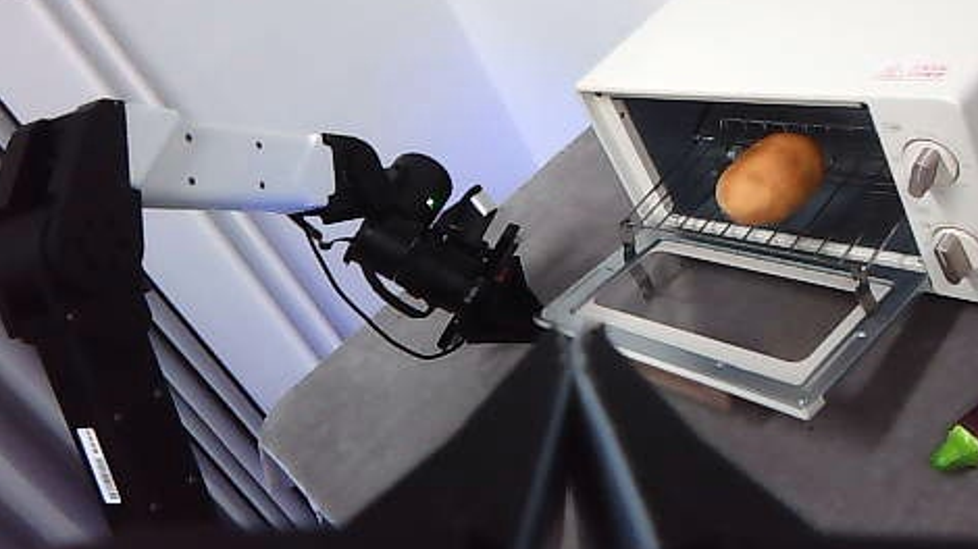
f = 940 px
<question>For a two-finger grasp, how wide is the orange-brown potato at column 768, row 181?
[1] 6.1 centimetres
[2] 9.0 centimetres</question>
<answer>[1]</answer>
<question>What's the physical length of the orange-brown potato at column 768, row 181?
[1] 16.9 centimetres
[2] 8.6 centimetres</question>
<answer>[2]</answer>
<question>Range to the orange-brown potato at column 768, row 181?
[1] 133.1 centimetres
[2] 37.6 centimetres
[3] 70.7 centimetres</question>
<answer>[3]</answer>
